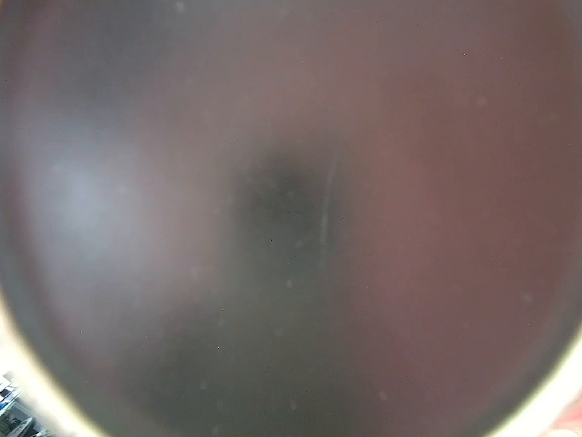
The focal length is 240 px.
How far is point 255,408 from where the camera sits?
5.2 centimetres

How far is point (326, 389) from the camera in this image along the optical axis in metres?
0.05

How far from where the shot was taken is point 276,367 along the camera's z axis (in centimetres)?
5.3

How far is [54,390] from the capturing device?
51 millimetres
